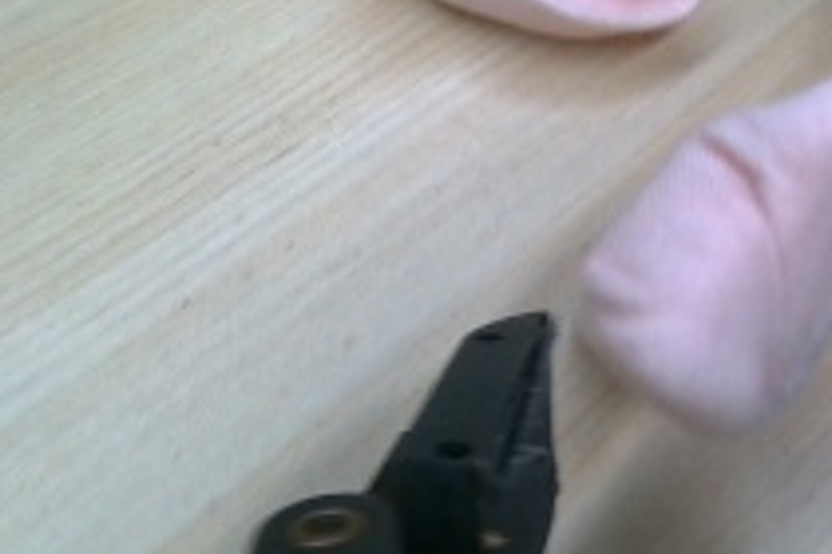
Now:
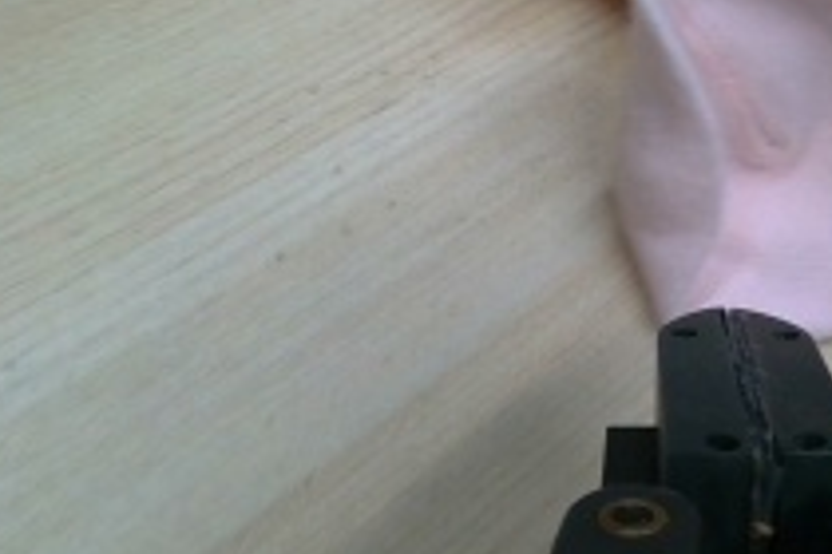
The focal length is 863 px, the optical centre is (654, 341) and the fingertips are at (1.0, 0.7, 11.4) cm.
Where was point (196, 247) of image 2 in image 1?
[108, 299]
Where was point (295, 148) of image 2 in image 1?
[199, 199]
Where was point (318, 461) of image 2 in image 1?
[222, 489]
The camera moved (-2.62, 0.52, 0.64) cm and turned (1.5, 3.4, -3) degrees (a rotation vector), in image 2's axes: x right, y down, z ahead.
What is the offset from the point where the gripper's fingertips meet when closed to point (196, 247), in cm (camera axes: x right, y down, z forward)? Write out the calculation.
In image 1: (108, 299)
Lens distortion: small
Without the rotation = (108, 299) rotated by (-1.5, -3.4, 3) degrees = (37, 289)
Disparity in x = 37 − 196 = -159 px
Pixels from centre = 37 − 654 = -617 px
Depth = (focal length × move right − pixels from centre × move ahead) ÷ disparity = (863 × (-2.62) − (-617) × 0.64) ÷ (-159) = (-2261.06 − (-394.88)) ÷ (-159) = -1866.18 ÷ (-159) = 11.7 cm
Right of the camera = (x − centre x) × depth ÷ focal length = (196 − 654) × 11.7 ÷ 863 = -6.2 cm
Down from the camera = (y − centre y) × depth ÷ focal length = (247 − 341) × 11.7 ÷ 863 = -1.3 cm
From the fingertips = (right, down, depth) − fingertips = (-6.2, -1.3, 11.7) − (1.0, 0.7, 11.4) = (-7.2, -2.0, 0.3) cm
Between the fingers? no
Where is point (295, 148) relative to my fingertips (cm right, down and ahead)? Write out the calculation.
In image 1: (199, 199)
Lens distortion: small
Without the rotation = (199, 199) rotated by (-1.5, -3.4, 3) degrees = (141, 192)
Disparity in x = 141 − 295 = -154 px
Pixels from centre = 141 − 654 = -513 px
Depth = (focal length × move right − pixels from centre × move ahead) ÷ disparity = (863 × (-2.62) − (-513) × 0.64) ÷ (-154) = (-2261.06 − (-328.32)) ÷ (-154) = -1932.74 ÷ (-154) = 12.6 cm
Right of the camera = (x − centre x) × depth ÷ focal length = (295 − 654) × 12.6 ÷ 863 = -5.2 cm
Down from the camera = (y − centre y) × depth ÷ focal length = (148 − 341) × 12.6 ÷ 863 = -2.8 cm
From the fingertips = (right, down, depth) − fingertips = (-5.2, -2.8, 12.6) − (1.0, 0.7, 11.4) = (-6.2, -3.5, 1.2) cm
Between the fingers? no
